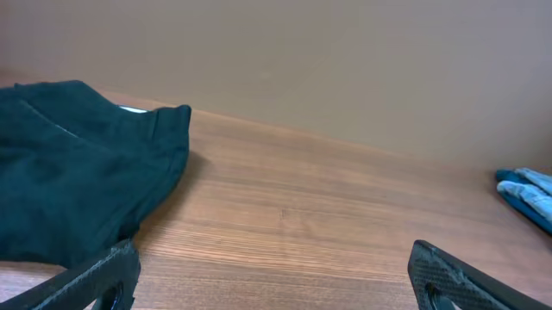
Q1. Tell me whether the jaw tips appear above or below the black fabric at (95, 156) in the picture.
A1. Below

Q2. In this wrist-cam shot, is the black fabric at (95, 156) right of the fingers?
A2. No

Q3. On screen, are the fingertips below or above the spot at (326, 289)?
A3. Above

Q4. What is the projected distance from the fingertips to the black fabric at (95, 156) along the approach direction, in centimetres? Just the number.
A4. 21.9

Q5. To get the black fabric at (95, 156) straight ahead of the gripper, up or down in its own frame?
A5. down

